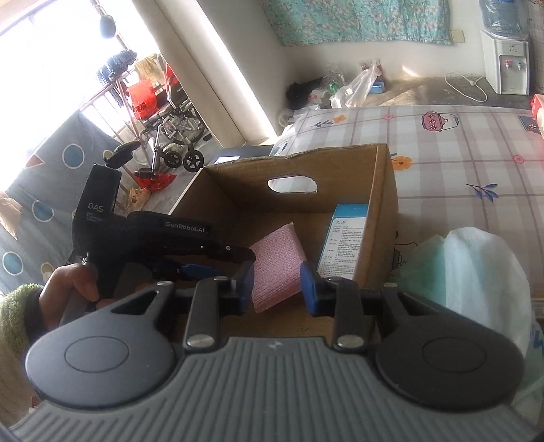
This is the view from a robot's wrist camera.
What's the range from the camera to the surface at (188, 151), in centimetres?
198.2 cm.
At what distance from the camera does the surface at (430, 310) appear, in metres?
0.067 m.
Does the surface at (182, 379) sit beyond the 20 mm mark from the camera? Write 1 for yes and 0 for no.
1
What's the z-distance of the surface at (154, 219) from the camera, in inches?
8.6 in.
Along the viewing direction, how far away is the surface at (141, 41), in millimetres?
2040 mm.
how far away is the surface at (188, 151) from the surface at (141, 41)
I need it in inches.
59.8 in.
